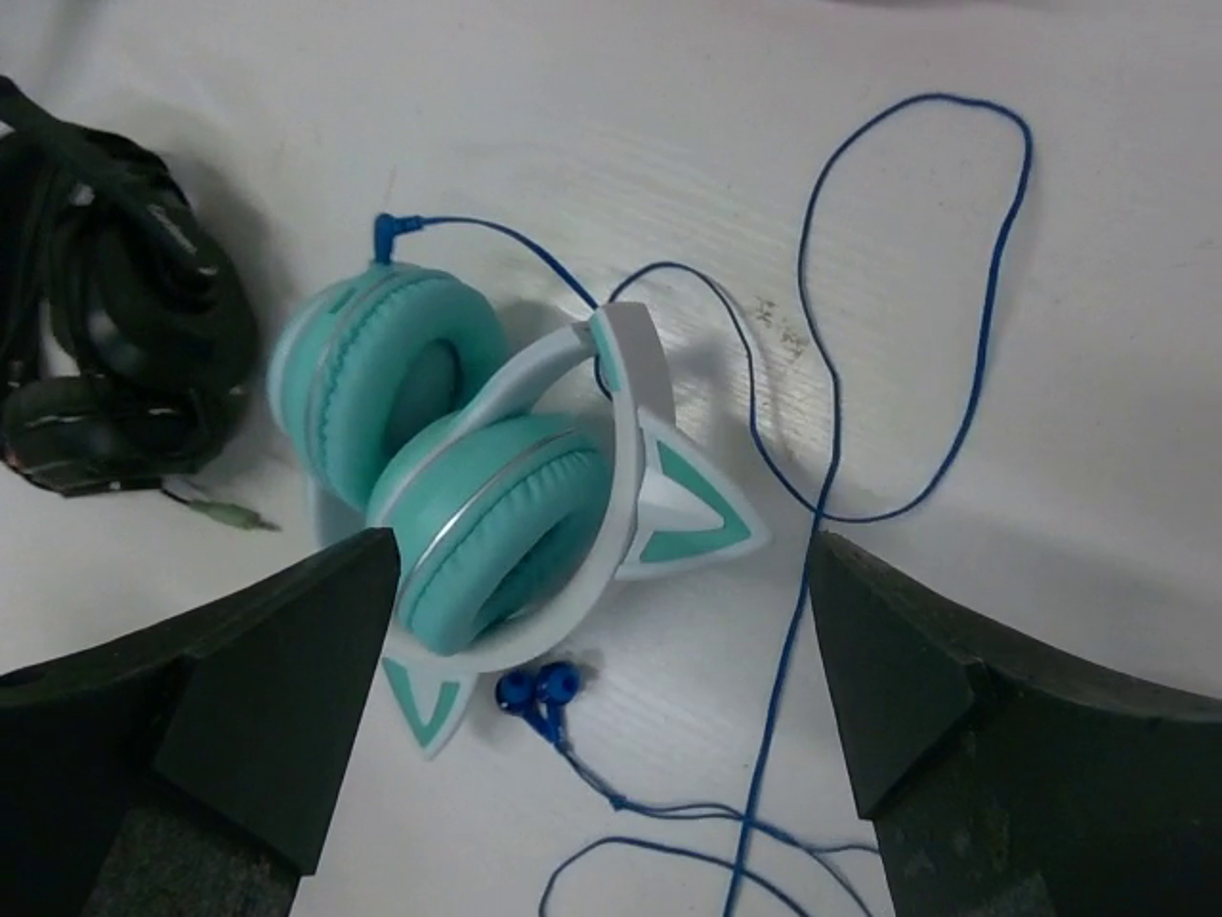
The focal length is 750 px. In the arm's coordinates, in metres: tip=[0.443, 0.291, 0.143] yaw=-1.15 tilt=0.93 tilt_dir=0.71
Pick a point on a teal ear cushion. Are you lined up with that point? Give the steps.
Teal ear cushion: at (527, 476)
Where the gripper would land, going straight down: (690, 523)
Offset right in the image ≈ -0.050 m
Offset up in the image ≈ 0.013 m
Image right, in the arm's axes = (cos(yaw), sin(yaw)) = (cos(-1.15), sin(-1.15)) = (0.408, -0.913)
Image up, in the arm's axes = (-sin(yaw), cos(yaw)) = (0.913, 0.408)
Move = offset right * image right + offset up * image up = -0.050 * (0.408, -0.913) + 0.013 * (0.913, 0.408) = (-0.009, 0.051) m
Target = tip + move = (0.443, 0.291) + (-0.009, 0.051) = (0.434, 0.342) m
Distance to move = sqrt((-0.009)^2 + 0.051^2) = 0.052 m
Lined up (within 0.02 m)? 0.052 >= 0.02, so no
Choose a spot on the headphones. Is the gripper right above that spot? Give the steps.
Headphones: at (401, 396)
Where the gripper would land, going straight down: (690, 523)
Offset right in the image ≈ -0.098 m
Offset up in the image ≈ 0.037 m
Image right, in the arm's axes = (cos(yaw), sin(yaw)) = (cos(-1.15), sin(-1.15)) = (0.408, -0.913)
Image up, in the arm's axes = (-sin(yaw), cos(yaw)) = (0.913, 0.408)
Move = offset right * image right + offset up * image up = -0.098 * (0.408, -0.913) + 0.037 * (0.913, 0.408) = (-0.006, 0.105) m
Target = tip + move = (0.443, 0.291) + (-0.006, 0.105) = (0.437, 0.396) m
Distance to move = sqrt((-0.006)^2 + 0.105^2) = 0.105 m
Lined up (within 0.02 m)? 0.105 >= 0.02, so no
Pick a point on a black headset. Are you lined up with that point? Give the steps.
Black headset: at (104, 243)
Where the gripper would land, going straight down: (690, 523)
Offset right in the image ≈ -0.233 m
Offset up in the image ≈ 0.100 m
Image right, in the arm's axes = (cos(yaw), sin(yaw)) = (cos(-1.15), sin(-1.15)) = (0.408, -0.913)
Image up, in the arm's axes = (-sin(yaw), cos(yaw)) = (0.913, 0.408)
Move = offset right * image right + offset up * image up = -0.233 * (0.408, -0.913) + 0.100 * (0.913, 0.408) = (-0.004, 0.254) m
Target = tip + move = (0.443, 0.291) + (-0.004, 0.254) = (0.439, 0.545) m
Distance to move = sqrt((-0.004)^2 + 0.254^2) = 0.254 m
Lined up (within 0.02 m)? 0.254 >= 0.02, so no
